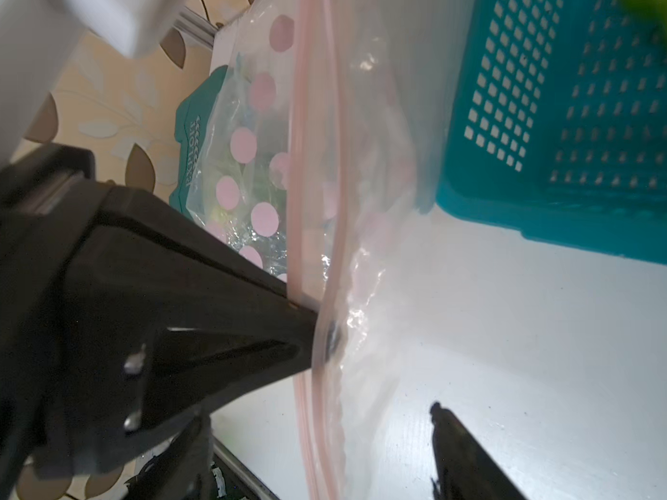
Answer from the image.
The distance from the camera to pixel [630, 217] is 14.9 cm.
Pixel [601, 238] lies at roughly 15.3 cm from the camera.
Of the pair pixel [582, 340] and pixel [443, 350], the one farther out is pixel [443, 350].
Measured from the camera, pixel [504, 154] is 24.1 cm away.
